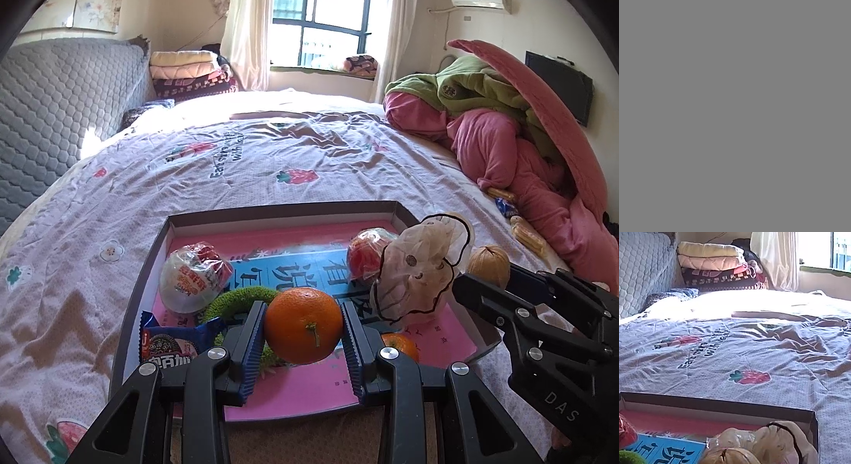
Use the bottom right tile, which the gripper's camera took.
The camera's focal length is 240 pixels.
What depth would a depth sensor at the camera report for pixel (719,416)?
316mm
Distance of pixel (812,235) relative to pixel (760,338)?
3050mm
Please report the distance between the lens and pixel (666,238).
1698mm
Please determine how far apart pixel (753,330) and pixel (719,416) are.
414mm
